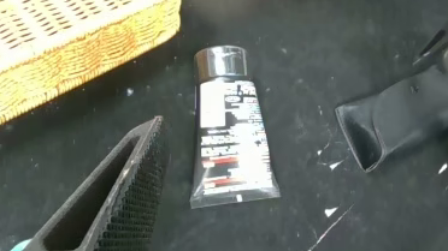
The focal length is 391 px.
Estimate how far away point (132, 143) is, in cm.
10.4
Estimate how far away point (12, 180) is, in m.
0.274
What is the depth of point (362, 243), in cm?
34.4
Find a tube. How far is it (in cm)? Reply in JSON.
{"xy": [230, 146], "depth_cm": 31.6}
